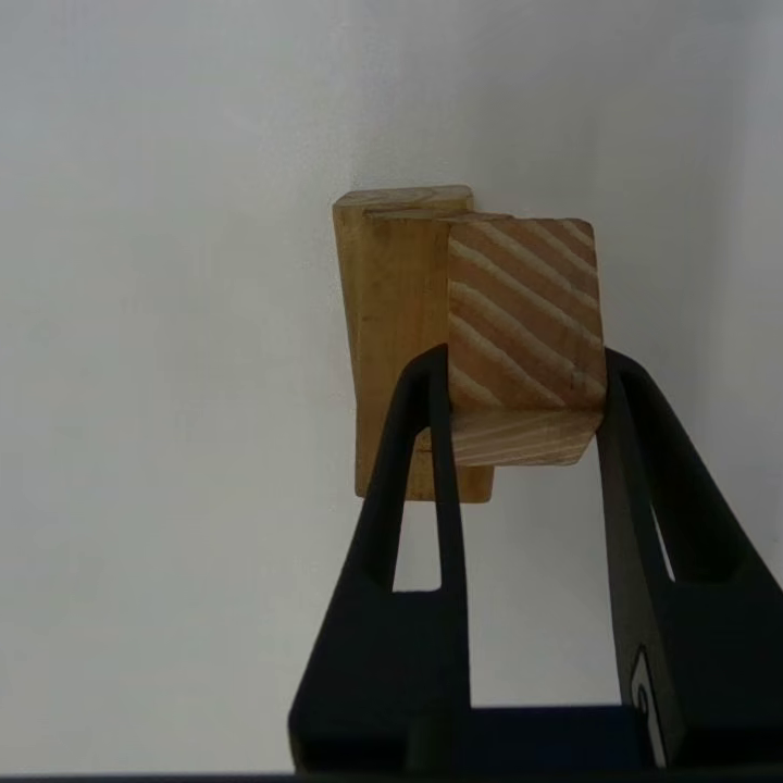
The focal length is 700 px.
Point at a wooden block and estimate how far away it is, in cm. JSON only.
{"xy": [526, 357], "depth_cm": 11.4}
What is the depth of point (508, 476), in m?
0.19
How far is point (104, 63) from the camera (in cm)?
15.3
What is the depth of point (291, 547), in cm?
20.0
